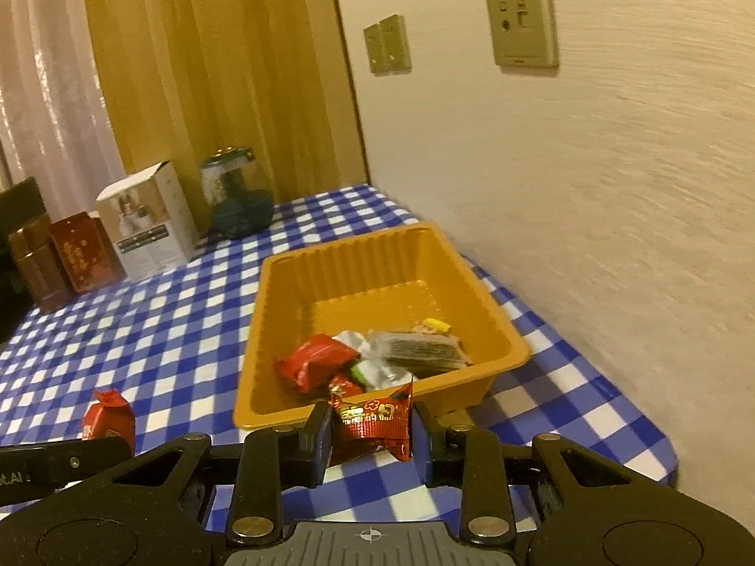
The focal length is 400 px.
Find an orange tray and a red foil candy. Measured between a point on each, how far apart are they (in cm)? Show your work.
Orange tray: pixel (284, 313), depth ~ 43.8 cm
Red foil candy: pixel (373, 419), depth ~ 13.3 cm
Offset in the image plane ~ 10.1 cm
Depth offset = 43.8 - 13.3 = 30.5 cm
Total distance = sqrt(offset in the image plane**2 + depth offset**2) = sqrt(10.1**2 + 30.5**2) = 32.1 cm
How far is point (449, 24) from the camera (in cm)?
35.6
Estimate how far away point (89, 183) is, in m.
1.35
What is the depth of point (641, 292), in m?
0.25
